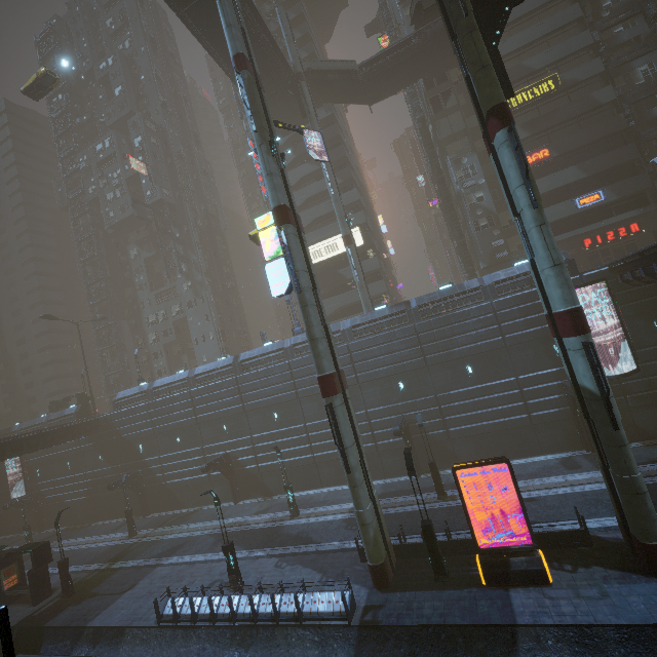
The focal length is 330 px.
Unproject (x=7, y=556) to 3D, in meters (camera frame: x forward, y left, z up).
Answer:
(23.88, 23.32, -16.60)

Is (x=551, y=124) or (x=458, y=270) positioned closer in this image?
(x=551, y=124)

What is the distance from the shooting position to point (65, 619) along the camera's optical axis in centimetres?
2008

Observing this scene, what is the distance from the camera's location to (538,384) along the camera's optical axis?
24.3 metres

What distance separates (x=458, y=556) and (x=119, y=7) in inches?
3574

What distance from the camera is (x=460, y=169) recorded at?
120ft

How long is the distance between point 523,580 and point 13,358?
89.8 metres

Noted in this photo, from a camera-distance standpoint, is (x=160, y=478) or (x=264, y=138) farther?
(x=160, y=478)

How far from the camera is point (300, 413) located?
30641 mm

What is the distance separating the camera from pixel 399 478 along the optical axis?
1067 inches

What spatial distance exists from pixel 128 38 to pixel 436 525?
8384 centimetres

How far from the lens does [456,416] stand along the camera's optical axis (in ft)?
85.4

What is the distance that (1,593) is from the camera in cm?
2384

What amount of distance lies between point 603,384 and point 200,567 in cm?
2516

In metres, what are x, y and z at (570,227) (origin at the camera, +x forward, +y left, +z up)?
(32.03, -23.57, 9.86)

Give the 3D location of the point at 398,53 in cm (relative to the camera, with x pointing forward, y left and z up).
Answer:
(3294, -705, 2753)

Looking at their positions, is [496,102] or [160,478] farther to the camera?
[160,478]

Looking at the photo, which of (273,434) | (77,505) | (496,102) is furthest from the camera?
(77,505)

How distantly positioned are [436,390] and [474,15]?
22671 millimetres

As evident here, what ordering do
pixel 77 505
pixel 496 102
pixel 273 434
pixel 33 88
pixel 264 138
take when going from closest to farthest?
pixel 496 102 < pixel 264 138 < pixel 273 434 < pixel 33 88 < pixel 77 505

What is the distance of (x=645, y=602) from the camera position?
11.2 meters

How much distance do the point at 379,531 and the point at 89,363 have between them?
246 feet

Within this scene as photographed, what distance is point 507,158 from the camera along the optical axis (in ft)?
45.1
